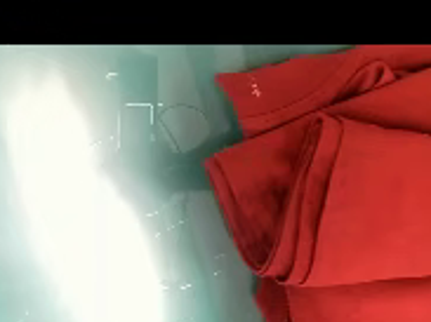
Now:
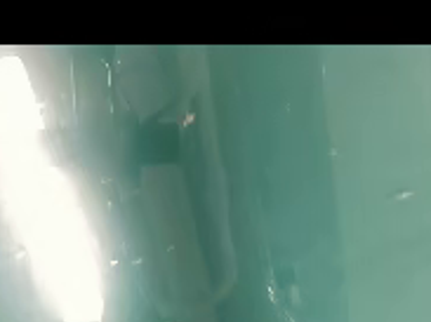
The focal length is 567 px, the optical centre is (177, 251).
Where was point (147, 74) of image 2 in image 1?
[186, 111]
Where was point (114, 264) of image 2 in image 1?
[163, 289]
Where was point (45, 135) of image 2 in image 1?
[96, 172]
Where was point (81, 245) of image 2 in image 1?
[132, 272]
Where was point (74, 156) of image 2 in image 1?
[122, 190]
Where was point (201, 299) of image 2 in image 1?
[248, 320]
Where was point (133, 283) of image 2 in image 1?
[182, 306]
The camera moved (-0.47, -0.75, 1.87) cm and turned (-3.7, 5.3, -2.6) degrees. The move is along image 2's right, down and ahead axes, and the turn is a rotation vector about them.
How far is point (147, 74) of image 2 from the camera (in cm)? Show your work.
Match in image 1: (186, 111)
Lens distortion: small
Without the rotation = (186, 111) rotated by (3.7, -5.3, 2.6) degrees = (140, 70)
Parallax in x = 140 - 147 = -7 px, too small to triangulate
Estimated depth ≈ 29.5 cm
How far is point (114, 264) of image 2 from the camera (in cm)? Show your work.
Match in image 1: (163, 289)
Lens distortion: small
Without the rotation = (163, 289) rotated by (3.7, -5.3, 2.6) degrees = (109, 251)
Parallax in y = 251 - 264 = -13 px
Pixels from centre = 251 - 251 = 0 px
Depth = (focal length · move down - pixels from centre · move ahead) / parallax = (567 · (-0.75) - 0 · 1.87) / (-13) = (-425.25 - 0) / (-13) = -425.25 / (-13) = 32.7 cm
